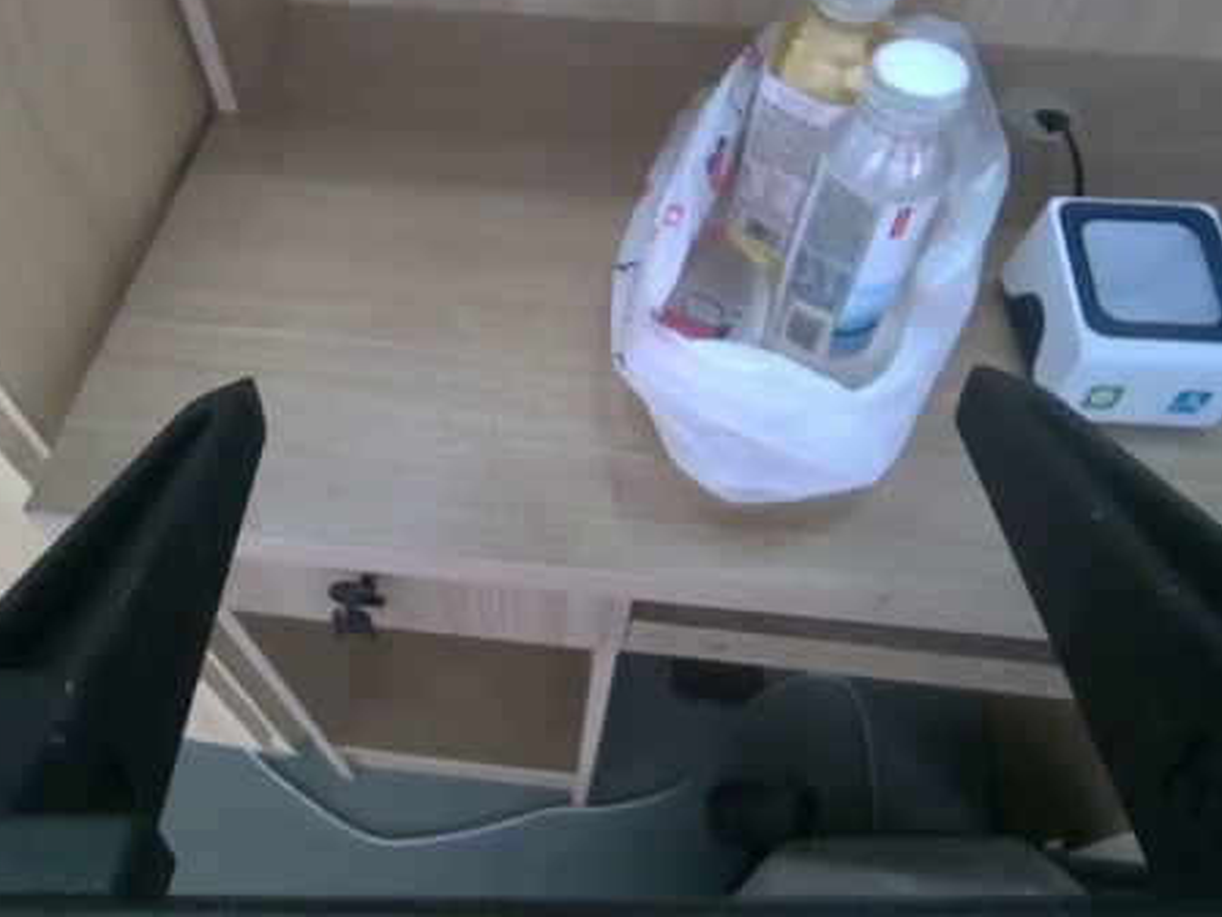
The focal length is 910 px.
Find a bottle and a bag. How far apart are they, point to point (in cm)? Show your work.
Bottle: at (885, 170), depth ≈ 38.0 cm
Bag: at (776, 435), depth ≈ 42.5 cm
Offset in the image plane ≈ 11.6 cm
Depth offset = 42.5 - 38.0 = 4.5 cm
Distance = sqrt(offset in the image plane^2 + depth offset^2) = sqrt(11.6^2 + 4.5^2) = 12.4 cm
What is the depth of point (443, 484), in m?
0.480
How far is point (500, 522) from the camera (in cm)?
46.7
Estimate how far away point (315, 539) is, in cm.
46.2
